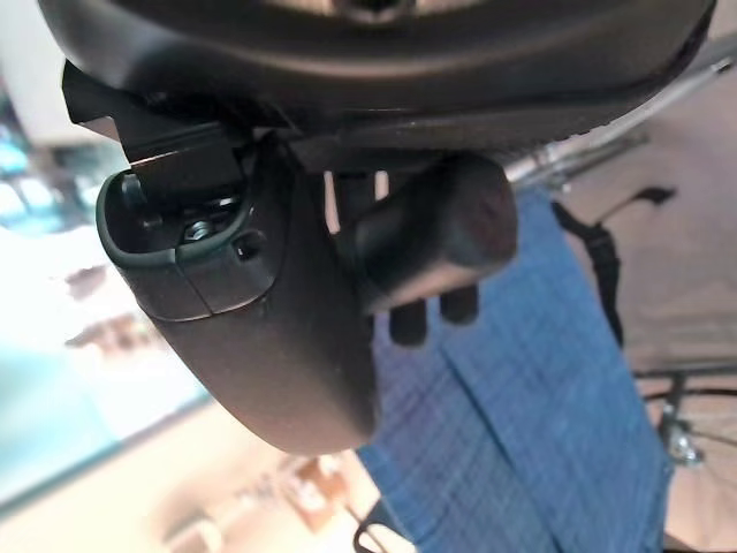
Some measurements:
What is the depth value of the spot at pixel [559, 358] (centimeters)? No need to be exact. The depth is 31 centimeters.
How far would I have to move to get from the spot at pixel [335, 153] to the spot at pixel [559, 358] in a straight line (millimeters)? ~315 millimeters
